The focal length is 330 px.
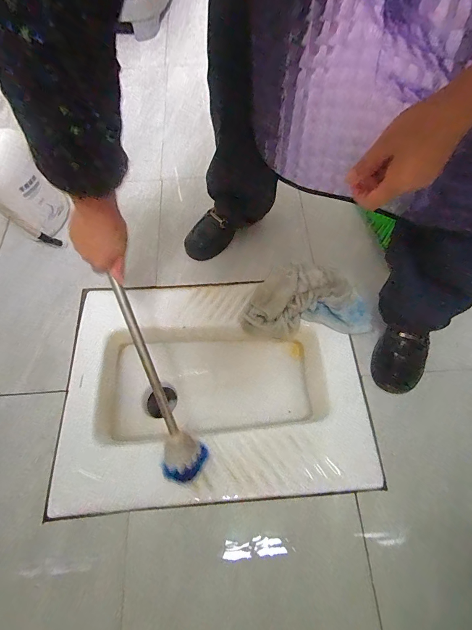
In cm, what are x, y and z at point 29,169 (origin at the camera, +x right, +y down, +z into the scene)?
(-44.0, -30.9, 69.5)

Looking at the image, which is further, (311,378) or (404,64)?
(311,378)

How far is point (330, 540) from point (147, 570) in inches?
11.85

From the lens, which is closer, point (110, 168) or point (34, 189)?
point (110, 168)

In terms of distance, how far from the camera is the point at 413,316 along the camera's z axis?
1.989ft

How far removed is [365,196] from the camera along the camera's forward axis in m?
0.359

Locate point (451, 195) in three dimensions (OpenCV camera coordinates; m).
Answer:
(0.265, -0.147, 0.400)

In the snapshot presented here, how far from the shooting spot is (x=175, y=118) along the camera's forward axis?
101.1 centimetres

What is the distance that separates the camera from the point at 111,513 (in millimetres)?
555

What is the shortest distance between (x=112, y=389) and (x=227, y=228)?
45.7 centimetres

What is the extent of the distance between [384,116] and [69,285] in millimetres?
706

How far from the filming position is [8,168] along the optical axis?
66.4 cm

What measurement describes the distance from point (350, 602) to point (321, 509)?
0.122m

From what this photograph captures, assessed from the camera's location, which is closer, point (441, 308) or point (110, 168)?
point (110, 168)

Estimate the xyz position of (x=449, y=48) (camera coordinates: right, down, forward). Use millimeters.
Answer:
(199, -248, 304)

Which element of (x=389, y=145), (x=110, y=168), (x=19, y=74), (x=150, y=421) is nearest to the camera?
(x=19, y=74)

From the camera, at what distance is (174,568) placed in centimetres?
53.5

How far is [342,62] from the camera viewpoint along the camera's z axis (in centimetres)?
39.8

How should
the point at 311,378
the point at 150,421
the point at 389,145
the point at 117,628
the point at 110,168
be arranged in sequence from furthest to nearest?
the point at 150,421
the point at 311,378
the point at 117,628
the point at 110,168
the point at 389,145

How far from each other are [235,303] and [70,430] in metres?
0.413

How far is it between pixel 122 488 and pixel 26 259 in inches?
23.29

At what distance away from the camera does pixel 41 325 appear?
726 mm

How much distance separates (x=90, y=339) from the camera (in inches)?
27.74
